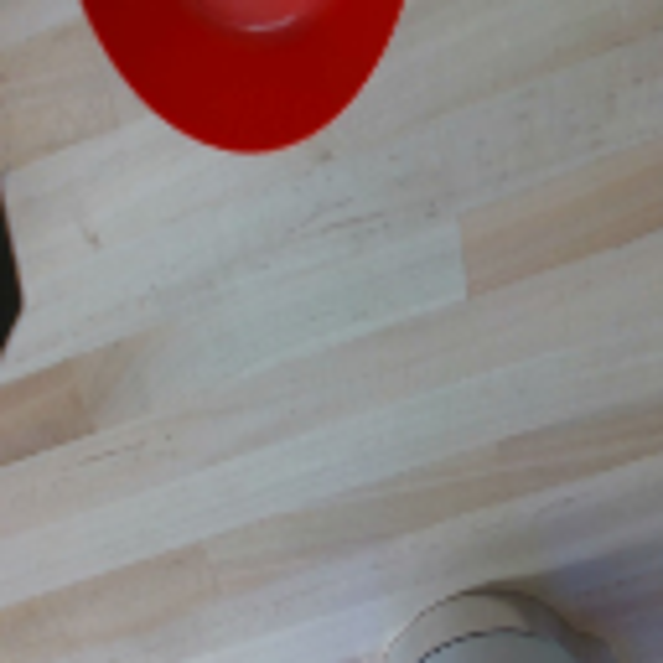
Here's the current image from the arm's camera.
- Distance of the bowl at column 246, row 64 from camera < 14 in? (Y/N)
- Y
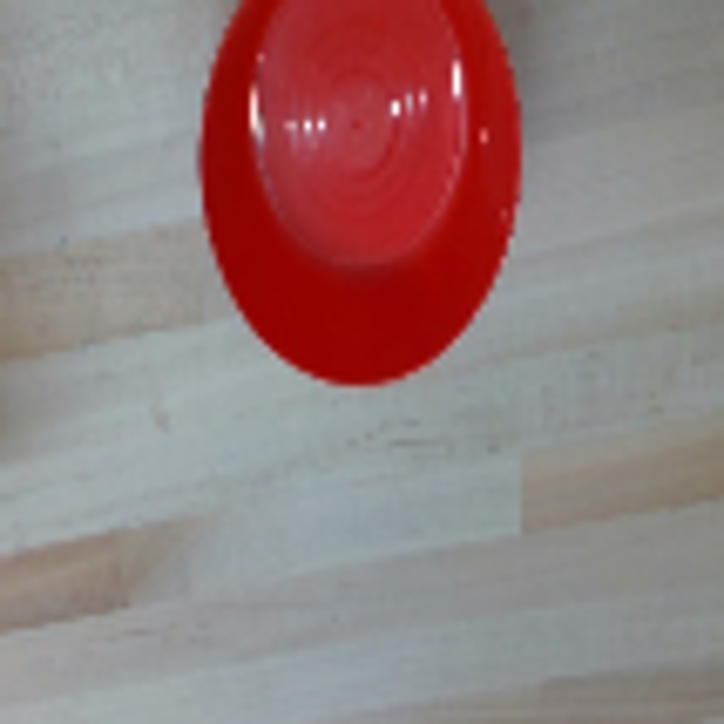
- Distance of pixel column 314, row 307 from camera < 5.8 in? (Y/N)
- N
